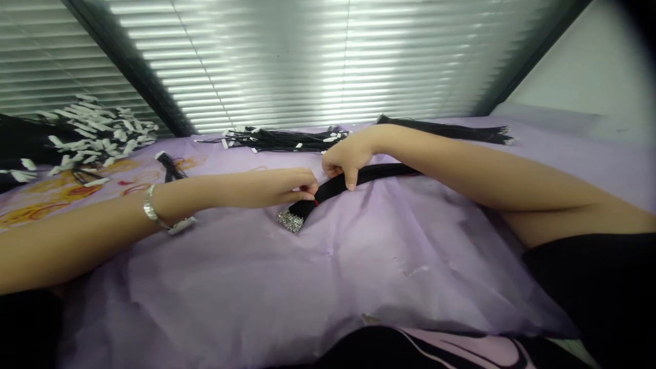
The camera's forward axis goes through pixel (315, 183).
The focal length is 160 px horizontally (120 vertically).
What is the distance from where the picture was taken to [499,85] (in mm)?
513

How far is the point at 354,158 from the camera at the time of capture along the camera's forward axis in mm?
209

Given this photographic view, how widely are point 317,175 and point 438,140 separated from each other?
0.189 metres

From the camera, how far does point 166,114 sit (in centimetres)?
48.3

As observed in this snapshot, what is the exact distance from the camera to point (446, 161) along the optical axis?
17.1 cm

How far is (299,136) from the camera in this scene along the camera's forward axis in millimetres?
434

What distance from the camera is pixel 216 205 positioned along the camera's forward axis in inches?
6.05

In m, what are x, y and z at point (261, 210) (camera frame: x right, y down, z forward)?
(-0.076, 0.050, 0.228)

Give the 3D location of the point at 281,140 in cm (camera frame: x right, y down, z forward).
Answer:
(-8.7, -15.1, 42.5)

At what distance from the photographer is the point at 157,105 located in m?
0.456

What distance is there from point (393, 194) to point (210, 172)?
13.28 inches

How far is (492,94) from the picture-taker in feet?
1.763

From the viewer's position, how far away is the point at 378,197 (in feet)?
0.751

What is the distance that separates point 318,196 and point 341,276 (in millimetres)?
124

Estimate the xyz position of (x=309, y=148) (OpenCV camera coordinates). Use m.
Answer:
(-0.013, -0.116, 0.393)

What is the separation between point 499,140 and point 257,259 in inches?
22.64

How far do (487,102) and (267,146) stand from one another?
770mm
